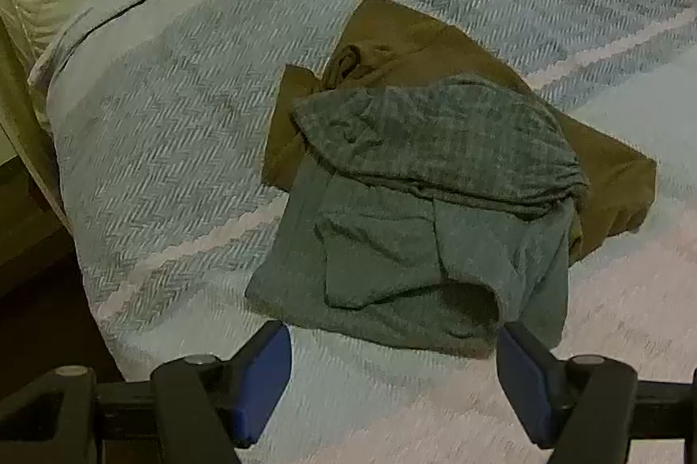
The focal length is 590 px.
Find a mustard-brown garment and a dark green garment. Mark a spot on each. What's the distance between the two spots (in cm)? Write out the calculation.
Mustard-brown garment: at (389, 46), depth ≈ 66.8 cm
Dark green garment: at (424, 231), depth ≈ 52.5 cm
Offset in the image plane ≈ 21.0 cm
Depth offset = 66.8 - 52.5 = 14.3 cm
Straight-line distance = √(offset in the image plane² + depth offset²) = √(21.0² + 14.3²) = 25.4 cm
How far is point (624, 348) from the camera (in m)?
0.490
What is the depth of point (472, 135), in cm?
57.4
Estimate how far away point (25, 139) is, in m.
0.803
